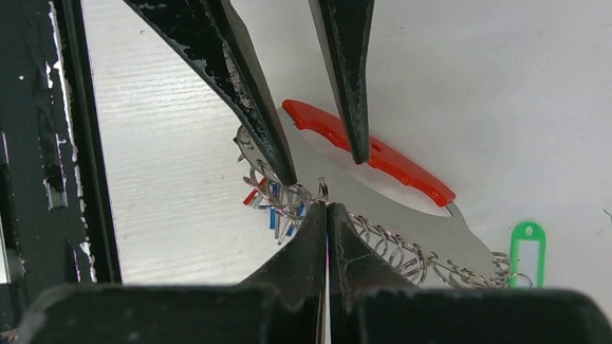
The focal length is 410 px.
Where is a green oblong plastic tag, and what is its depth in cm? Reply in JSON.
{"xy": [527, 239], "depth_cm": 25.7}
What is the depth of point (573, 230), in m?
0.260
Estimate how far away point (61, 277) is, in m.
0.238
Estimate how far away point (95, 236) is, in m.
0.241
